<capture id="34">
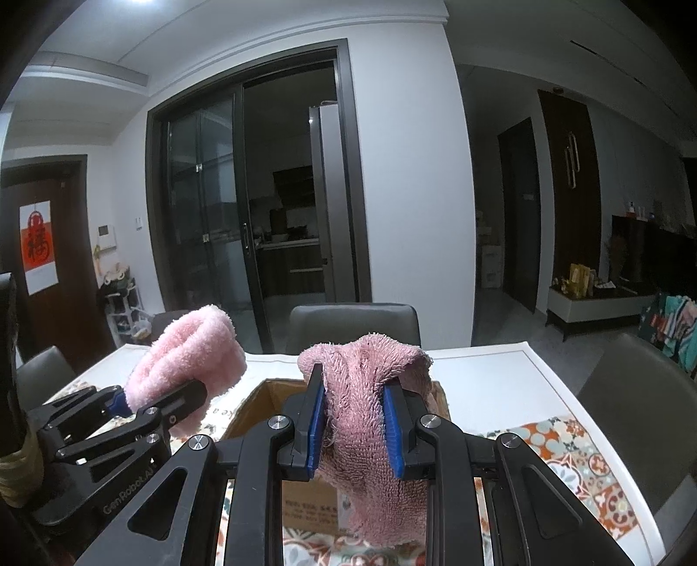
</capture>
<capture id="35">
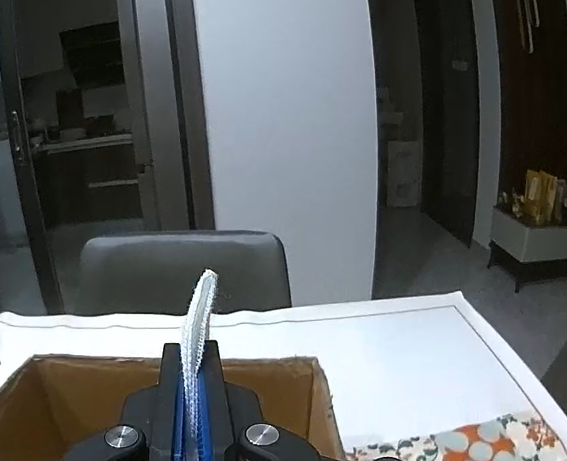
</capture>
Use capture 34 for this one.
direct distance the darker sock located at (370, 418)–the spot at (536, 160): 290.9 centimetres.
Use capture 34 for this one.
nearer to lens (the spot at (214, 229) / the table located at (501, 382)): The table located at (501, 382).
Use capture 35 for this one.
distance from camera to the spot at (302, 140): 136.2 centimetres.
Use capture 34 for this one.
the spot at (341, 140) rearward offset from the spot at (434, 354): 69.8 centimetres.
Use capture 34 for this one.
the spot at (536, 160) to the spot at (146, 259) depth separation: 34.2 centimetres.
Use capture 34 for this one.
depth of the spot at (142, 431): 8.5 centimetres.
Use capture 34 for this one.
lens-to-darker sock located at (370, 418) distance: 9.2 centimetres.
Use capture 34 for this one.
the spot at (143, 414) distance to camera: 10.0 centimetres.
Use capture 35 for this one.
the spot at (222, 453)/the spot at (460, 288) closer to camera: The spot at (222, 453).
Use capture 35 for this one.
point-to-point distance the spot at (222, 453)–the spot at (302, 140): 133.8 centimetres.
